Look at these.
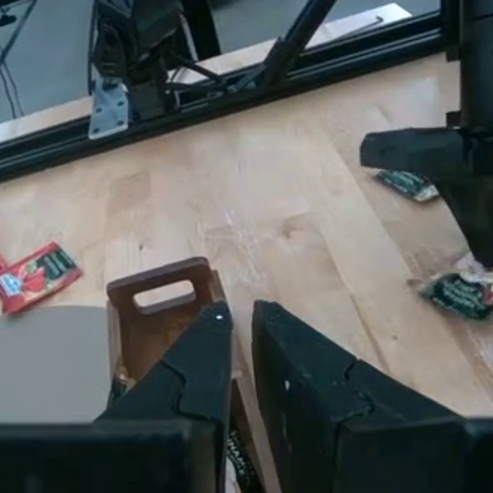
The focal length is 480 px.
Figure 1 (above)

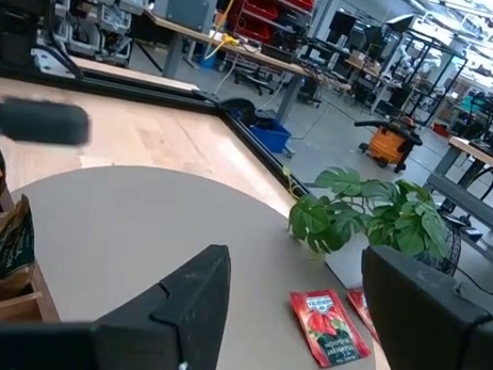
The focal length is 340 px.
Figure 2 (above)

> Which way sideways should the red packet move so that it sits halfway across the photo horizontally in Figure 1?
Right
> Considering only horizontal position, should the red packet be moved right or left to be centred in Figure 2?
Left
